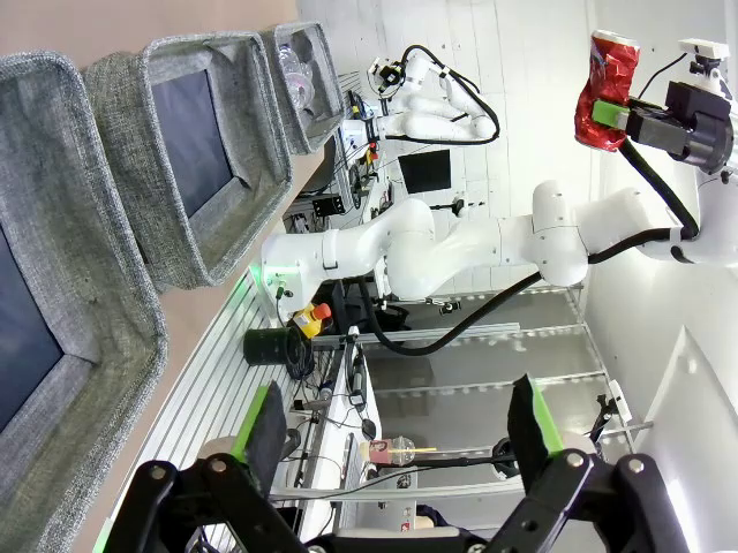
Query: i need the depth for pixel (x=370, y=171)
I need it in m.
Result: approximately 2.342m
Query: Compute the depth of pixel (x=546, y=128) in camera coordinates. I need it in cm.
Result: approximately 319.7cm
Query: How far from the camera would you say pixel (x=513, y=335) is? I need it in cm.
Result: approximately 367.4cm
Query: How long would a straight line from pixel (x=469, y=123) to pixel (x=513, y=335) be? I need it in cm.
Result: approximately 235.2cm
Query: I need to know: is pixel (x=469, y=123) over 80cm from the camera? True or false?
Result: true
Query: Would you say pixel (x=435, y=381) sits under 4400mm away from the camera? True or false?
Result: true
